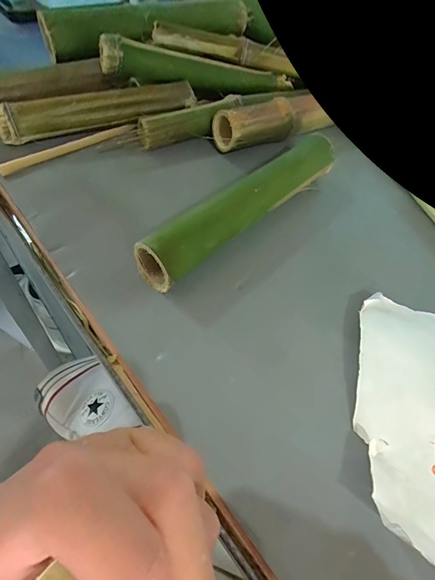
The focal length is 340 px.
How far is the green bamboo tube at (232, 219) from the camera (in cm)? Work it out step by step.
Edges: (141, 275), (325, 138)
Real span ≈ 15.4 cm
Span in pixels = sqrt((325 - 141)^2 + (275 - 138)^2) = 229 px
Depth = focal length * real span / span in pixels = 340 * 15.4 / 229 = 22.9 cm
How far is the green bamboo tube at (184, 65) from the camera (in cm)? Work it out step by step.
Edges: (99, 48), (291, 90)
Real span ≈ 17.7 cm
Span in pixels = sqrt((291 - 99)^2 + (90 - 48)^2) = 197 px
Depth = focal length * real span / span in pixels = 340 * 17.7 / 197 = 30.5 cm
